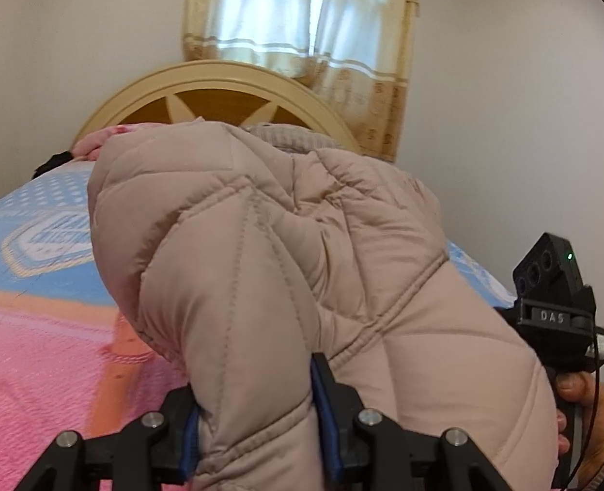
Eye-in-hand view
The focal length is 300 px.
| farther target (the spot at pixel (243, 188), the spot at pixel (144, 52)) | The spot at pixel (144, 52). |
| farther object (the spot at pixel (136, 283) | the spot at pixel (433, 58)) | The spot at pixel (433, 58). |
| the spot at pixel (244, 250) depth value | 10.0 centimeters. |
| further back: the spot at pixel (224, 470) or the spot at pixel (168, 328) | The spot at pixel (168, 328). |
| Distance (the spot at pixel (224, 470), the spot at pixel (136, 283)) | 7.8 centimeters. |
